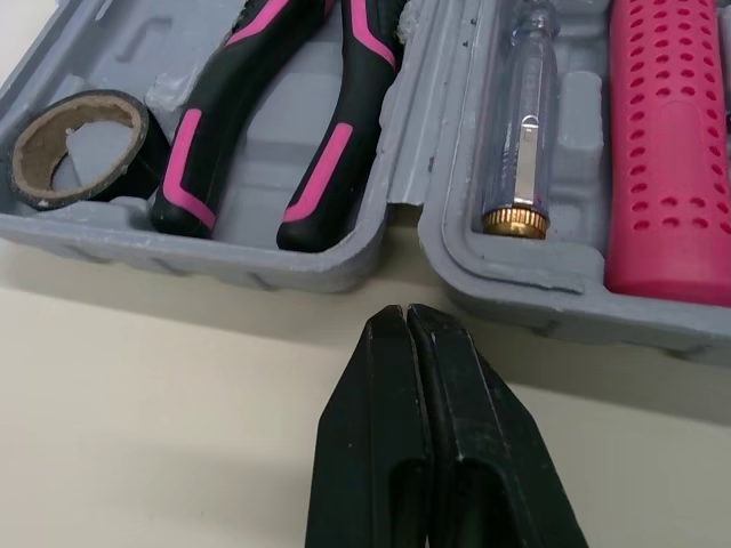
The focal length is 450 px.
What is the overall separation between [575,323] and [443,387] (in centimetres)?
3.1

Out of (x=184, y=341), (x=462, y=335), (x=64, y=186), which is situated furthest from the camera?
(x=64, y=186)

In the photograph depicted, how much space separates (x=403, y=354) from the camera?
7.6cm

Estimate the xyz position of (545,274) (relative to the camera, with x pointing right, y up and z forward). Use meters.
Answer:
(0.032, 0.000, 0.080)

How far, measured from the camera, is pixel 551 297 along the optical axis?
78 mm

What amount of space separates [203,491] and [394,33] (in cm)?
11.9

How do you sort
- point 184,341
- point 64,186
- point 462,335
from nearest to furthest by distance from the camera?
point 462,335 → point 184,341 → point 64,186

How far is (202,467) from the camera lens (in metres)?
0.092

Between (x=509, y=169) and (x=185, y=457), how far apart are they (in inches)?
3.63

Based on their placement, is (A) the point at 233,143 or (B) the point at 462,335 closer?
(B) the point at 462,335

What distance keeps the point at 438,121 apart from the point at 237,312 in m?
0.063

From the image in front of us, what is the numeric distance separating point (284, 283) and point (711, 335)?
3.09 inches

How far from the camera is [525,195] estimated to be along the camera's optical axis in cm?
9.2

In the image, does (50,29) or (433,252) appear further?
(50,29)

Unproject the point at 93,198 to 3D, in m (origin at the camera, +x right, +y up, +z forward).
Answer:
(-0.069, 0.020, 0.112)

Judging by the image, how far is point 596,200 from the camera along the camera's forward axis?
10.0 cm

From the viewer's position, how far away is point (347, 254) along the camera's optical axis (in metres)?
0.089

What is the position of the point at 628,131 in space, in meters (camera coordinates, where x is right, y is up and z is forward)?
(0.057, 0.031, 0.096)

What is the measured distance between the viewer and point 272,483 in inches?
3.51

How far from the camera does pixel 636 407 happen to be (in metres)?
0.085

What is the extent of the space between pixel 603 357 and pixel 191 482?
88mm

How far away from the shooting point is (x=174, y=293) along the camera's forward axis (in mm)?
108

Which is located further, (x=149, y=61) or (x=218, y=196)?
(x=149, y=61)
